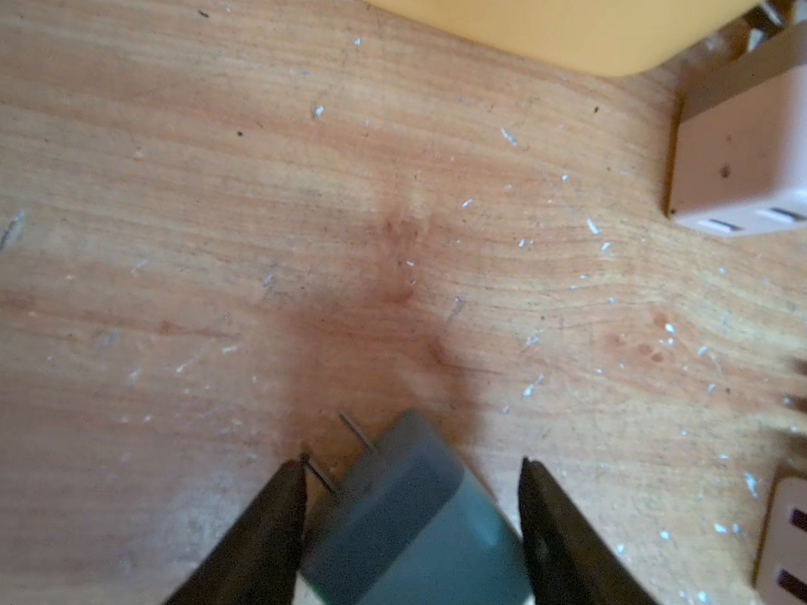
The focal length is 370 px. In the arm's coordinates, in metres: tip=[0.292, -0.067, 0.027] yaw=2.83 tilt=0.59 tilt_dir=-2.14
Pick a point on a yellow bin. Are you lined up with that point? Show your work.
Yellow bin: at (598, 10)
Going straight down, the gripper lands at: (407, 478)
Gap right in the picture ≈ 0.043 m
Gap up in the picture ≈ 0.106 m
Picture right, in the arm's axes = (cos(yaw), sin(yaw)) = (cos(2.83), sin(2.83)) = (-0.952, 0.307)
Picture up, in the arm's axes = (-sin(yaw), cos(yaw)) = (-0.307, -0.952)
Move = gap right × picture right + gap up × picture up = 0.043 × (-0.952, 0.307) + 0.106 × (-0.307, -0.952) = (-0.073, -0.088) m
New position = tip + move = (0.292, -0.067) + (-0.073, -0.088) = (0.219, -0.155) m
Distance to move = √((-0.073)² + (-0.088)²) = 0.114 m
Lined up (within 0.02 m)? 0.114 ≥ 0.02, so no
